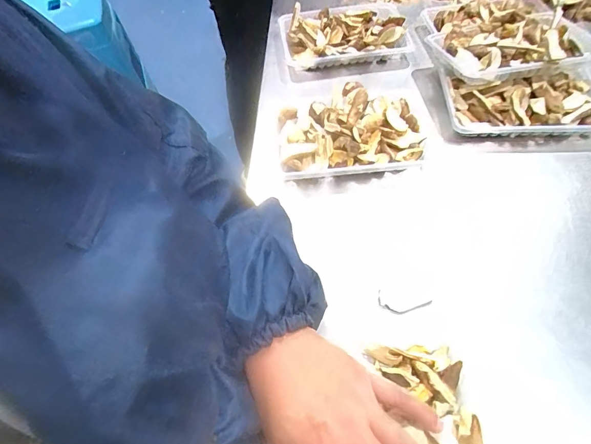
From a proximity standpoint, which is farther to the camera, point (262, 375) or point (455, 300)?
point (455, 300)

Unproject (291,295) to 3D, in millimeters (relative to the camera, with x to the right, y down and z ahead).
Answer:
(-3, 58, 293)

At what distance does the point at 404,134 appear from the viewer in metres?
0.494

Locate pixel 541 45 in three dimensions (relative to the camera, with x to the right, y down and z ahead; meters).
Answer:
(0.339, -0.243, 0.511)

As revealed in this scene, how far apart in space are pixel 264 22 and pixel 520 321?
0.862m

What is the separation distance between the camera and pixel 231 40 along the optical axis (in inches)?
41.87

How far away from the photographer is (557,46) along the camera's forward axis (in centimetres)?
52.2

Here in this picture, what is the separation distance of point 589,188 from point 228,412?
0.482 metres

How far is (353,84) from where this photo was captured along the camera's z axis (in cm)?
52.8

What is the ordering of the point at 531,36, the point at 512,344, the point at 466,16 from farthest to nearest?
the point at 466,16 > the point at 531,36 > the point at 512,344

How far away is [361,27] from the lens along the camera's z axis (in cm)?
61.3

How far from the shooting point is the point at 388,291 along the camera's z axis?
0.468m

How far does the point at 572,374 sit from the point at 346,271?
0.253 meters

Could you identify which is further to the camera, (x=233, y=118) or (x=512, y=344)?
(x=233, y=118)

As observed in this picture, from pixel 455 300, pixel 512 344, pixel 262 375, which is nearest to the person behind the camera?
pixel 262 375

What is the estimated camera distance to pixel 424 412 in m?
0.289

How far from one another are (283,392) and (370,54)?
20.93 inches

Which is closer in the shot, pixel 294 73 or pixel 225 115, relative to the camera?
pixel 294 73

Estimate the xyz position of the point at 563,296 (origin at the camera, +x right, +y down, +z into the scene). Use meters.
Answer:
(0.281, 0.078, 0.388)

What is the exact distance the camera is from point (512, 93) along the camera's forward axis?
51.5 centimetres

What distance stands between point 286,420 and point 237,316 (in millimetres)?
83

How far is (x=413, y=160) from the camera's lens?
0.470 metres

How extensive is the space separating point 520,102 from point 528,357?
335 mm
